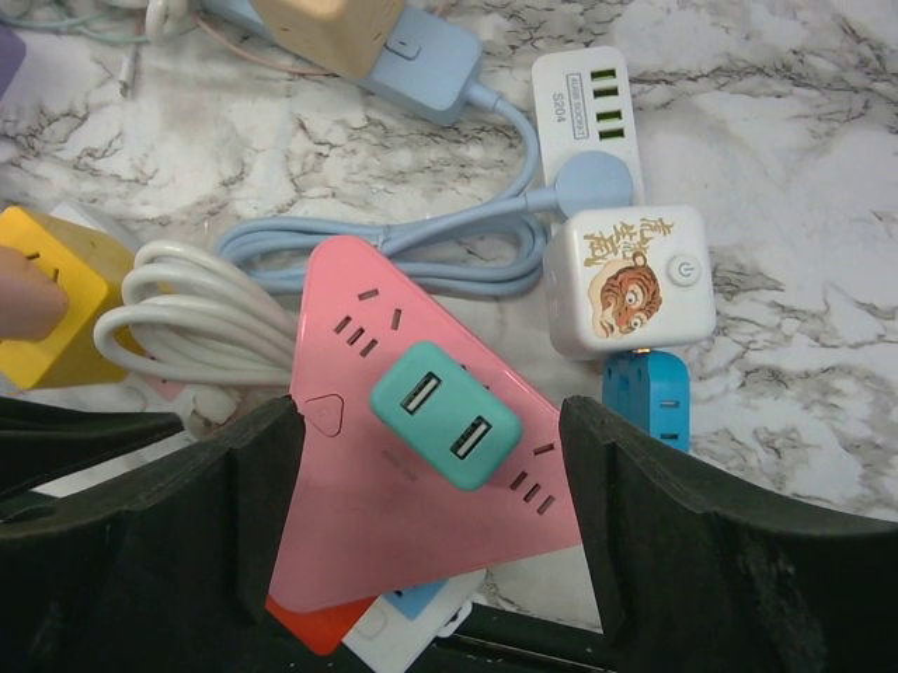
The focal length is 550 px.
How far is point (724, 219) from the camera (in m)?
0.30
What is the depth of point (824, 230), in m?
0.30
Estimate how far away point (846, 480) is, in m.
0.29
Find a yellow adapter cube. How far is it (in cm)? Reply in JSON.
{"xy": [89, 262], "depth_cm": 23.4}
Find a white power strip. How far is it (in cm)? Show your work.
Pixel: (581, 84)
Endpoints: (539, 135), (633, 124)
Apparent size = sqrt((633 - 539)^2 + (135 - 124)^2) = 95 px
Real size ≈ 4.7 cm
Distance = focal length * real size / apparent size = 550 * 4.7 / 95 = 27.2 cm
